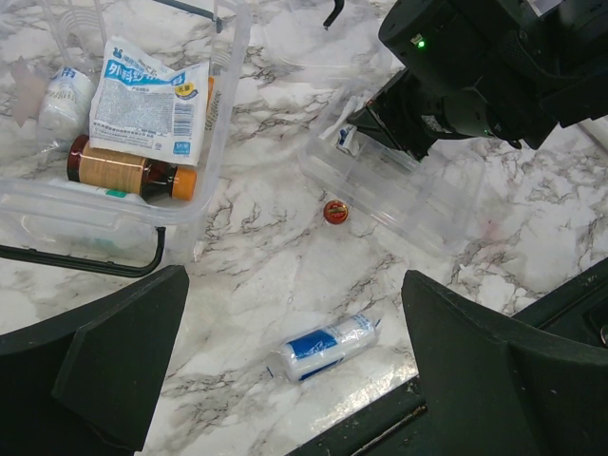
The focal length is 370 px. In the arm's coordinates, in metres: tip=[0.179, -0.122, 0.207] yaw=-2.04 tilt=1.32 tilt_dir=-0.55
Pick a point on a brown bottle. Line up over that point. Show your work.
Brown bottle: pixel (112, 170)
Spot straight below the gripper: (234, 346)
Gap right in the image ~ -0.115 m
Gap up in the image ~ 0.129 m
Image right, in the arm's axes = (cos(yaw), sin(yaw)) = (cos(-2.04), sin(-2.04)) = (-0.452, -0.892)
Image up, in the arm's axes = (-sin(yaw), cos(yaw)) = (0.892, -0.452)
Move = gap right * image right + gap up * image up = -0.115 * (-0.452, -0.892) + 0.129 * (0.892, -0.452) = (0.167, 0.044) m
Goal = tip + move = (0.179, -0.122) + (0.167, 0.044) = (0.346, -0.078) m
Length of the move = sqrt(0.167**2 + 0.044**2) = 0.173 m
Lined up to begin with (within 0.02 m)? 0.173 >= 0.02, so no
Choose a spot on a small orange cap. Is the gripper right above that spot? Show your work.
Small orange cap: pixel (184, 182)
Spot straight below the gripper: (234, 346)
Gap right in the image ~ -0.058 m
Gap up in the image ~ 0.131 m
Image right, in the arm's axes = (cos(yaw), sin(yaw)) = (cos(-2.04), sin(-2.04)) = (-0.452, -0.892)
Image up, in the arm's axes = (-sin(yaw), cos(yaw)) = (0.892, -0.452)
Move = gap right * image right + gap up * image up = -0.058 * (-0.452, -0.892) + 0.131 * (0.892, -0.452) = (0.143, -0.007) m
Goal = tip + move = (0.179, -0.122) + (0.143, -0.007) = (0.322, -0.129) m
Length of the move = sqrt(0.143**2 + (-0.007)**2) = 0.143 m
Lined up (within 0.02 m)? 0.143 >= 0.02, so no
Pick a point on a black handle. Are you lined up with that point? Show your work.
Black handle: pixel (30, 256)
Spot straight below the gripper: (234, 346)
Gap right in the image ~ -0.142 m
Gap up in the image ~ 0.040 m
Image right, in the arm's axes = (cos(yaw), sin(yaw)) = (cos(-2.04), sin(-2.04)) = (-0.452, -0.892)
Image up, in the arm's axes = (-sin(yaw), cos(yaw)) = (0.892, -0.452)
Move = gap right * image right + gap up * image up = -0.142 * (-0.452, -0.892) + 0.040 * (0.892, -0.452) = (0.100, 0.109) m
Goal = tip + move = (0.179, -0.122) + (0.100, 0.109) = (0.279, -0.013) m
Length of the move = sqrt(0.100**2 + 0.109**2) = 0.148 m
Lined up (within 0.02 m)? 0.148 >= 0.02, so no
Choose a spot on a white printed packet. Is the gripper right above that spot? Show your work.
White printed packet: pixel (148, 106)
Spot straight below the gripper: (234, 346)
Gap right in the image ~ -0.095 m
Gap up in the image ~ 0.185 m
Image right, in the arm's axes = (cos(yaw), sin(yaw)) = (cos(-2.04), sin(-2.04)) = (-0.452, -0.892)
Image up, in the arm's axes = (-sin(yaw), cos(yaw)) = (0.892, -0.452)
Move = gap right * image right + gap up * image up = -0.095 * (-0.452, -0.892) + 0.185 * (0.892, -0.452) = (0.208, 0.001) m
Goal = tip + move = (0.179, -0.122) + (0.208, 0.001) = (0.387, -0.121) m
Length of the move = sqrt(0.208**2 + 0.001**2) = 0.208 m
Lined up (within 0.02 m)? 0.208 >= 0.02, so no
